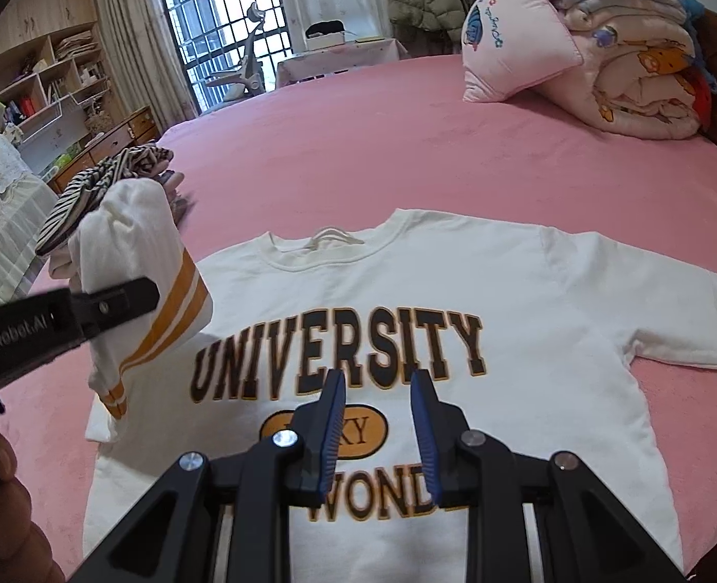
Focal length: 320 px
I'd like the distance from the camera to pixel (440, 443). 73 millimetres
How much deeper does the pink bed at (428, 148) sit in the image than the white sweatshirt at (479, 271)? 209 millimetres
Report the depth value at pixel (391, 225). 360 millimetres
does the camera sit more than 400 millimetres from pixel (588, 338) Nope
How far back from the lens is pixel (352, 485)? 177 millimetres
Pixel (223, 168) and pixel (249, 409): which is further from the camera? Pixel (223, 168)
